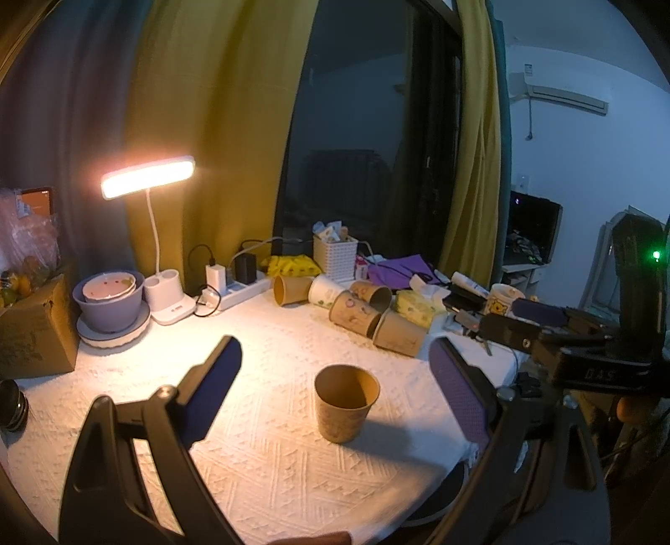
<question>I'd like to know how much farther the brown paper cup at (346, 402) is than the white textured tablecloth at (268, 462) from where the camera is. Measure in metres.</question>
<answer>0.073 meters</answer>
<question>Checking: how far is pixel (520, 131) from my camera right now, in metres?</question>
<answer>1.529 meters</answer>
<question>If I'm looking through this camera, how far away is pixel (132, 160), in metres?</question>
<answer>0.331 meters</answer>
